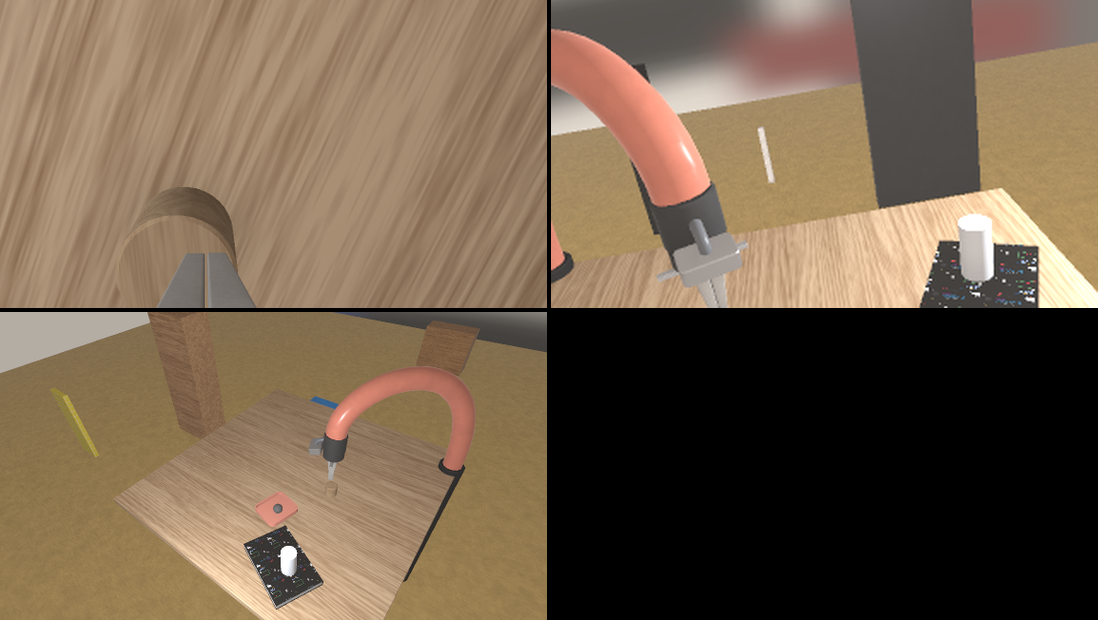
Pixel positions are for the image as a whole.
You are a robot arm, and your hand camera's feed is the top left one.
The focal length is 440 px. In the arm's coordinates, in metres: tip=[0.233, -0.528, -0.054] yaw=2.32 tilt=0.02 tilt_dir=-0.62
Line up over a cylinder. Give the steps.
Cylinder: pixel (166, 244)
Spot straight below the gripper: (207, 253)
Offset right in the image ≈ -0.013 m
Offset up in the image ≈ 0.004 m
Image right, in the arm's axes = (cos(yaw), sin(yaw)) = (cos(2.32), sin(2.32)) = (-0.681, 0.732)
Image up, in the arm's axes = (-sin(yaw), cos(yaw)) = (-0.732, -0.681)
Move = offset right × image right + offset up × image up = -0.013 × (-0.681, 0.732) + 0.004 × (-0.732, -0.681) = (0.006, -0.012) m
New position = tip + move = (0.233, -0.528) + (0.006, -0.012) = (0.239, -0.540) m
Distance to move = √(0.006² + (-0.012)²) = 0.013 m
Already lined up (within 0.02 m)? 0.013 < 0.02, so yes
